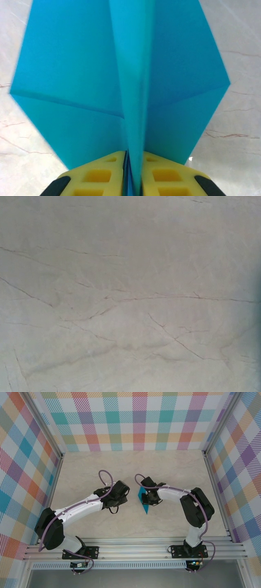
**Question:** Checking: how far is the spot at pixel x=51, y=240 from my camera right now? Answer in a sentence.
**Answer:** That's 7.9 inches.

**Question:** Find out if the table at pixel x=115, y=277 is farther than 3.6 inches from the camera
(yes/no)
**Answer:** Yes.

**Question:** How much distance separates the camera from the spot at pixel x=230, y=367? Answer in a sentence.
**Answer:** It's about 8.8 inches away.

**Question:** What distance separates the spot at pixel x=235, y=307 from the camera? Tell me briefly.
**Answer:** Depth: 8.9 inches.

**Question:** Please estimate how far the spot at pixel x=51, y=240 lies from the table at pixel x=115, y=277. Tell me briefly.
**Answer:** approx 2.0 inches

